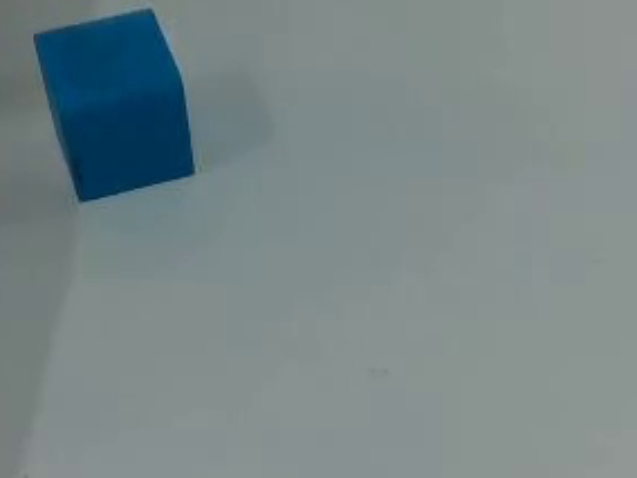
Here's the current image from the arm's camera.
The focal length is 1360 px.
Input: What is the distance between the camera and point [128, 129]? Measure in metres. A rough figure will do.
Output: 0.53 metres
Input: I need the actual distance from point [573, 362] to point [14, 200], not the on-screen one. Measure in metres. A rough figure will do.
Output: 0.23 metres
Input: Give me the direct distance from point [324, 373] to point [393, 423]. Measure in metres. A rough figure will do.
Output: 0.03 metres
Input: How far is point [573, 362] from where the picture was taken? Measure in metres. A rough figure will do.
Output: 0.49 metres
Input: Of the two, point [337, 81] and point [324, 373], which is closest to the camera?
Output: point [324, 373]
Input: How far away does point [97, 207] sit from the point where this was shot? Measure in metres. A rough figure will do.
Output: 0.55 metres
